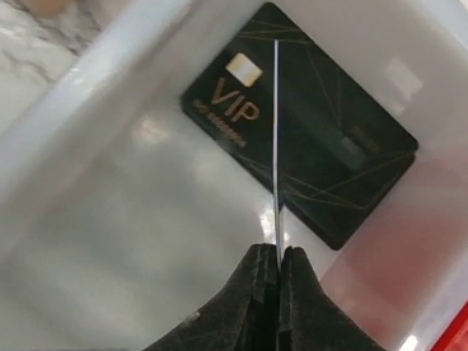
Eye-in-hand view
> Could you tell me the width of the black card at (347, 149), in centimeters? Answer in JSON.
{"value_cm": 5.4}
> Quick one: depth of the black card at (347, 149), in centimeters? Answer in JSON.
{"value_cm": 22.2}
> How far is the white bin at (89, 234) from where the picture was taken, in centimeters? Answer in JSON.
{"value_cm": 20.2}
